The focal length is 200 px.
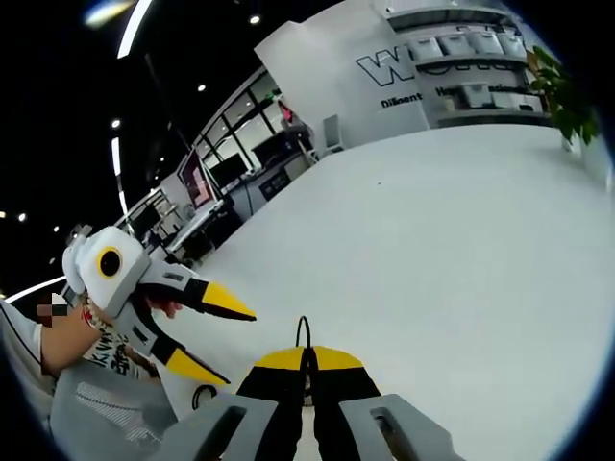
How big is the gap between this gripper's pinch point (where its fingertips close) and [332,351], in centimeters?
3.3

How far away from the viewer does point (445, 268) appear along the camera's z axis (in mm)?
187

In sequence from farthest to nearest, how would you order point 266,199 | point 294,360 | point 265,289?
point 266,199 > point 265,289 > point 294,360

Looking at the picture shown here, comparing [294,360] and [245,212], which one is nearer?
[294,360]

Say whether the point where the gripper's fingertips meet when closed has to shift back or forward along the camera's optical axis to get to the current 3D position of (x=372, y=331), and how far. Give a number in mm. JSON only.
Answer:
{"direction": "forward", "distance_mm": 51}

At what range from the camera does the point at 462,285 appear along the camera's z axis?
0.159m

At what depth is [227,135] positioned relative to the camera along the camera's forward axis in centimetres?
371.5

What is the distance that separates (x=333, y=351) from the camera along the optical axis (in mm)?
93

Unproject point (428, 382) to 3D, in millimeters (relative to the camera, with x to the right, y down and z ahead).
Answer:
(92, 104, 111)

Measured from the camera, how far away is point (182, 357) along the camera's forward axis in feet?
0.387

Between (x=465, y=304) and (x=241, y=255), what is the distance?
0.461 metres

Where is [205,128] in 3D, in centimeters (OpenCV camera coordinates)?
(-228.1, -261.9, 345.6)

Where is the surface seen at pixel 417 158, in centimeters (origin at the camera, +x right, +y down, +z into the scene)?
(30.2, -24.9, 47.2)

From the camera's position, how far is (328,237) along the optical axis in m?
0.356

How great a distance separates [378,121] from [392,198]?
0.853m

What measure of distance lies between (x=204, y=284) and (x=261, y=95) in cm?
404.6

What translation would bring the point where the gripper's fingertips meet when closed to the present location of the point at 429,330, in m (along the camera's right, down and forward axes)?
(0.102, 0.012, 0.022)

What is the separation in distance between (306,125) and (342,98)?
1.901ft

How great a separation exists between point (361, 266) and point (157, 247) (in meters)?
3.945

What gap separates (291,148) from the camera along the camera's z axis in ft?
7.984

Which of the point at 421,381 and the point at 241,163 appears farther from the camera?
the point at 241,163

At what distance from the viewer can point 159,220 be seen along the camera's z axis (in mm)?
2887

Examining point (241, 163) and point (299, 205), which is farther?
point (241, 163)

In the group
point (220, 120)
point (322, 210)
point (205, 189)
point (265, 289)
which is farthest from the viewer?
point (220, 120)

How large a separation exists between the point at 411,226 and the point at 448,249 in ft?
0.252

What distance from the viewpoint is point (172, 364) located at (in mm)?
115

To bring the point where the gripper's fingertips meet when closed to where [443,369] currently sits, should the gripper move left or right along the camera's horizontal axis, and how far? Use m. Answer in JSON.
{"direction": "right", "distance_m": 0.101}
